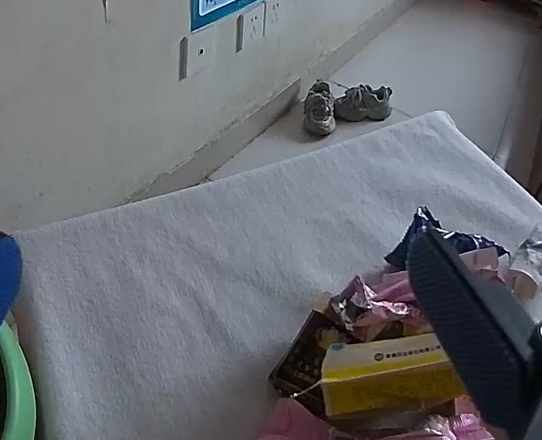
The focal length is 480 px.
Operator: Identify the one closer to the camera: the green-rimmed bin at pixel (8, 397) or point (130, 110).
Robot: The green-rimmed bin at pixel (8, 397).
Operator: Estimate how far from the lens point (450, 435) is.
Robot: 0.275 m.
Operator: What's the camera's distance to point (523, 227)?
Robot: 0.480 m.
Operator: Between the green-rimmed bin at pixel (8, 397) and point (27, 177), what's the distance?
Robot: 0.471 m.
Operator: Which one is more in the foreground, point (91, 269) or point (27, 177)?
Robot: Point (91, 269).
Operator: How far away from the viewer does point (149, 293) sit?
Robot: 0.388 m.
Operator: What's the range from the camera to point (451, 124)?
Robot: 0.597 m.
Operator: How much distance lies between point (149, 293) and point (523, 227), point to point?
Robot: 0.393 m.
